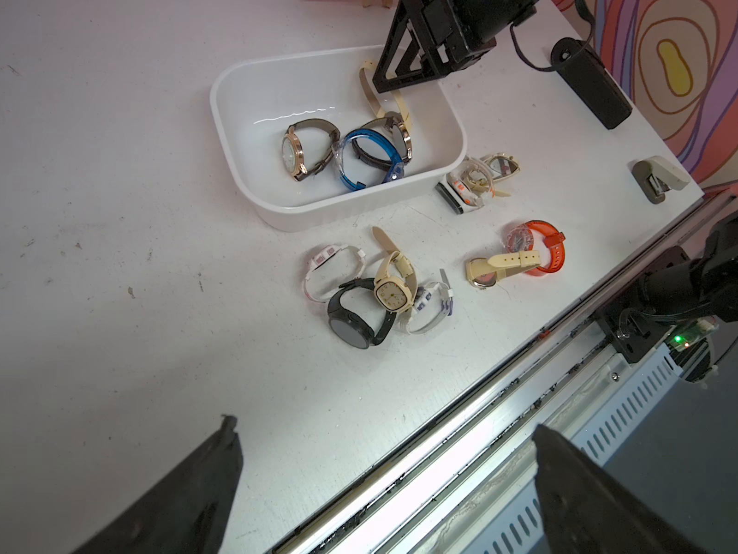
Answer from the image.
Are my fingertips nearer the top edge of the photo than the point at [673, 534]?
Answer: Yes.
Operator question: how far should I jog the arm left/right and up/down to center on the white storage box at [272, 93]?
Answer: Left 12 cm / up 10 cm.
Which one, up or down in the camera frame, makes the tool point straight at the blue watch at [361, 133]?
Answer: Up.
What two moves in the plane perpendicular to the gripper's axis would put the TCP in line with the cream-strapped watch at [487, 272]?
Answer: Right 11 cm / down 6 cm.
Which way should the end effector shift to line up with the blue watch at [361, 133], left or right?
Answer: Left.
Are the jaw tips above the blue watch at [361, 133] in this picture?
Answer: No.
